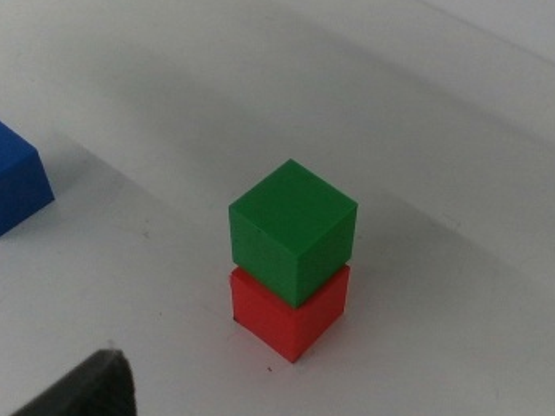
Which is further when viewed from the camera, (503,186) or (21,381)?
(503,186)

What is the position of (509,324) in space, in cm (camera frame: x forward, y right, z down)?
(45.8, 14.9, 7.4)

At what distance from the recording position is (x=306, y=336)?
428 millimetres

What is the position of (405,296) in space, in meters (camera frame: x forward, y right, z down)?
(0.469, 0.084, 0.058)

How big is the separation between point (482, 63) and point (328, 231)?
323mm

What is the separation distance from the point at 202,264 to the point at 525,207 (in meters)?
0.236

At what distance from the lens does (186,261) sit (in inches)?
19.03

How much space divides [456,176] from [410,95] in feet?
0.301

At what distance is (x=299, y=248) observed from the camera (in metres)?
0.359

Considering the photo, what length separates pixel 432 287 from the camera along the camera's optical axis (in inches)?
18.66

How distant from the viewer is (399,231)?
0.503 metres

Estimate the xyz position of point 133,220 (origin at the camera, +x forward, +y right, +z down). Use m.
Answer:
(0.505, -0.099, 0.008)

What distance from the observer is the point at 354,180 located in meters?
0.532

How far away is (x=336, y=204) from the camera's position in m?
0.375

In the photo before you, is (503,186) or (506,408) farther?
(503,186)

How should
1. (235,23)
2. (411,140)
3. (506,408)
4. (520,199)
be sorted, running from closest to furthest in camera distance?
(506,408) < (520,199) < (411,140) < (235,23)

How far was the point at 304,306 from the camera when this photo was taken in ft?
1.311

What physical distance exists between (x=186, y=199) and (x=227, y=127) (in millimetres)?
77

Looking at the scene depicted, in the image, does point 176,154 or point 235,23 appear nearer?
point 176,154

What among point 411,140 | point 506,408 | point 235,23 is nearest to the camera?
point 506,408

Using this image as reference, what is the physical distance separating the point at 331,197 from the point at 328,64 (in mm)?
260

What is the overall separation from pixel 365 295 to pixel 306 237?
4.79 inches

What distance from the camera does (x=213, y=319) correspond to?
456 millimetres
